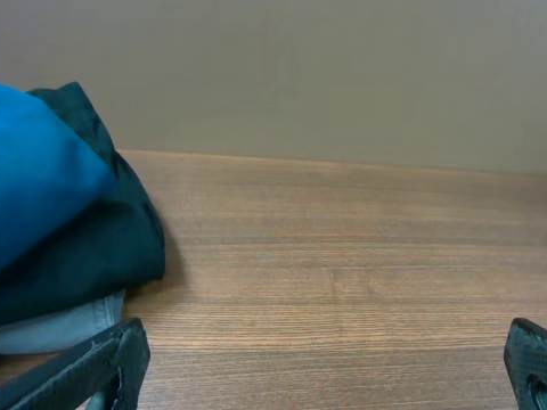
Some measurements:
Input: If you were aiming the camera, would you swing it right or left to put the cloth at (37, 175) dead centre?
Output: left
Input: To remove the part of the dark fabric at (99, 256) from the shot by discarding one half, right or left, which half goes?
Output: left
